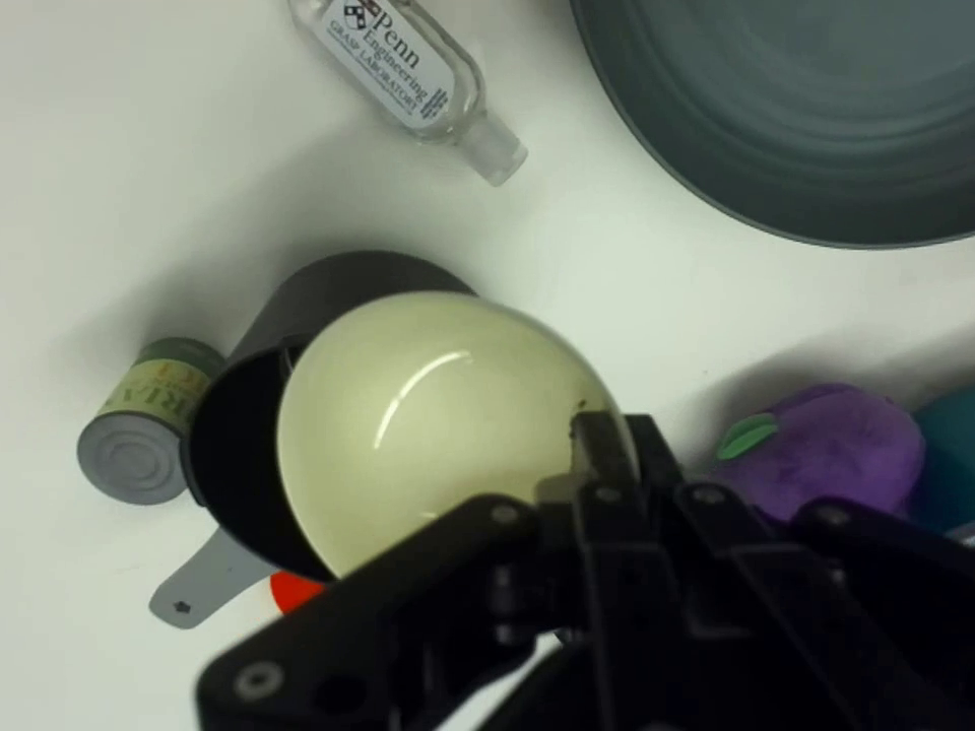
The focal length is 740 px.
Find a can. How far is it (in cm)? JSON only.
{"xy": [134, 433], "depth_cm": 27.5}
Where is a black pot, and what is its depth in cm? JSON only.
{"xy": [230, 450], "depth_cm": 27.5}
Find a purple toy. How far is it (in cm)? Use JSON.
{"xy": [830, 445], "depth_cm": 30.4}
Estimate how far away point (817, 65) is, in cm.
27.5
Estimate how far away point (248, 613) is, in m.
0.410
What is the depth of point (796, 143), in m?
0.286
